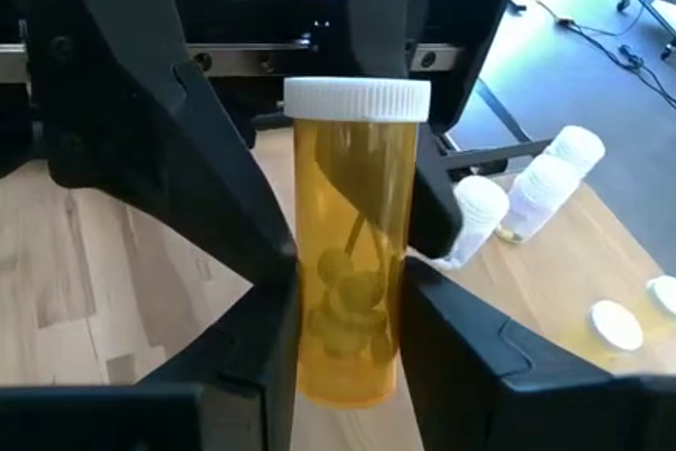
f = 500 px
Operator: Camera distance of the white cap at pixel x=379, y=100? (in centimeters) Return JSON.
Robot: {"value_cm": 8.6}
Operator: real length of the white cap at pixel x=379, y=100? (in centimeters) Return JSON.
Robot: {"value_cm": 2.6}
